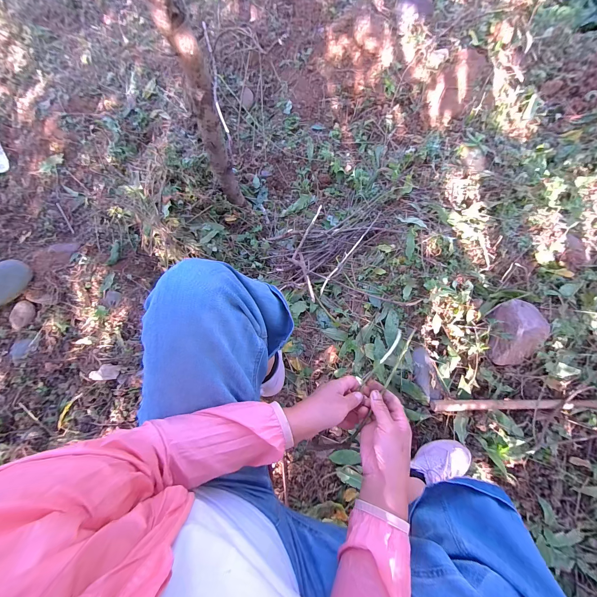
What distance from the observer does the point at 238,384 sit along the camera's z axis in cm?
38.6

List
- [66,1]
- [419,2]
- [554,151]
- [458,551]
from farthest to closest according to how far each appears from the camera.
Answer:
[66,1] > [419,2] > [554,151] > [458,551]

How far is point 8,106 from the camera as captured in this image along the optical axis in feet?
3.401

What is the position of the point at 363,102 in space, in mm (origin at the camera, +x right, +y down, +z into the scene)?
(249, -756, 1066)

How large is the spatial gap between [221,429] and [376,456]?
8.35 inches

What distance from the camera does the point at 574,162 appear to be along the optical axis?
36.05 inches

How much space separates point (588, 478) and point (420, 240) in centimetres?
74.3

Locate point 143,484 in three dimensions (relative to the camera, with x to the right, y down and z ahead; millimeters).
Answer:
(-145, 174, 259)

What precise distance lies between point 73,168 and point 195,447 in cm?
120.9

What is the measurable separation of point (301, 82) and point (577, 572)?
172.0 cm

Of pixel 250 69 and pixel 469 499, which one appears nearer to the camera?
pixel 469 499

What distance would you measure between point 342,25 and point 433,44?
13.71 inches

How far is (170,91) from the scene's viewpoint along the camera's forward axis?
113.4cm

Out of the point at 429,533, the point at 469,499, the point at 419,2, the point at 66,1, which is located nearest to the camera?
the point at 429,533

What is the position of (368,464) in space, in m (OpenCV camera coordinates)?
(0.098, 0.232, 0.386)

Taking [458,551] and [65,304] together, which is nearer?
[458,551]

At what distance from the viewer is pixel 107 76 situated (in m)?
1.130

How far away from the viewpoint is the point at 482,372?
2.520 ft

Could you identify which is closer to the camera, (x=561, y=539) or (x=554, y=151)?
(x=561, y=539)

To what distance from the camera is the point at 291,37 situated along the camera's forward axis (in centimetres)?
110.9

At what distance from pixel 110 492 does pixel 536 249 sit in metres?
1.086

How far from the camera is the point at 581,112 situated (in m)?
0.964

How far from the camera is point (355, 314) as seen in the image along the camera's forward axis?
2.567 feet
